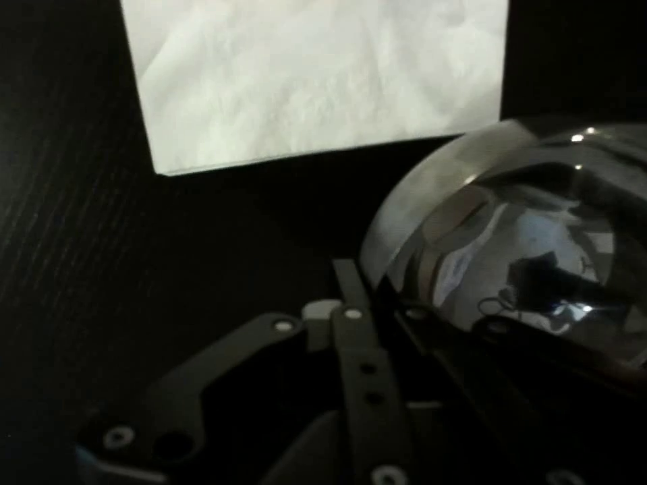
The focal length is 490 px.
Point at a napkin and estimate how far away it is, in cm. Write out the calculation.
Pixel: (278, 78)
Edges: (137, 87), (500, 87)
Size in the image = 500 − 137 = 363 px
Actual size ≈ 17.0 cm
Distance = focal length × actual size ÷ size in the image = 490 × 17.0 ÷ 363 = 22.9 cm
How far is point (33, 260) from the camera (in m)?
0.234
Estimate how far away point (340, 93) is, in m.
0.227
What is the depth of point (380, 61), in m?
0.225
